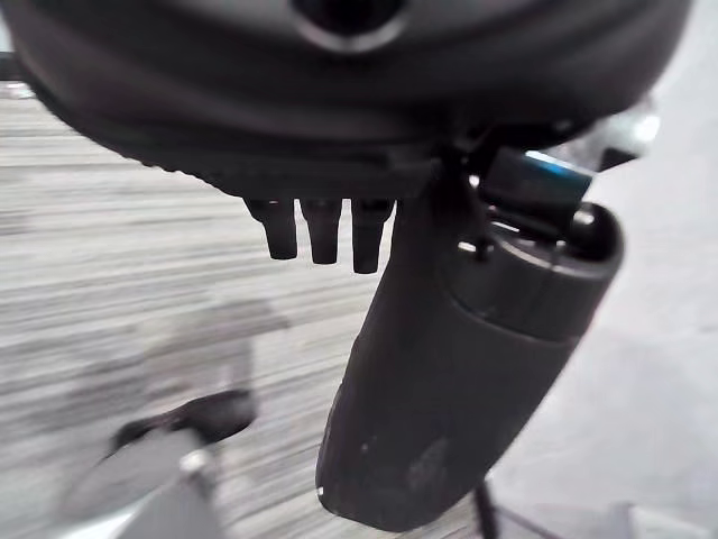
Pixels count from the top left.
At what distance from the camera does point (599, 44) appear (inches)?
1.4in
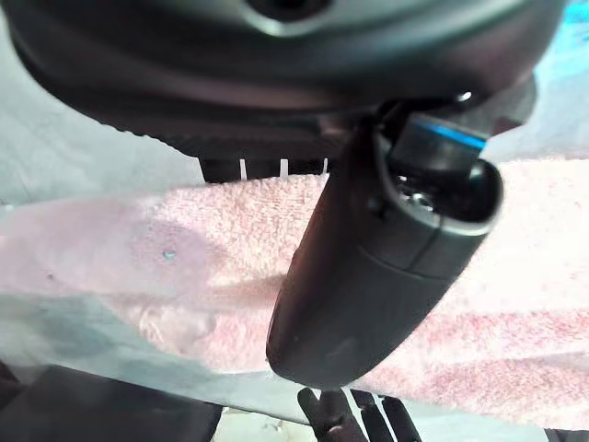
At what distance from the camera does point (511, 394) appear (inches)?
6.3in
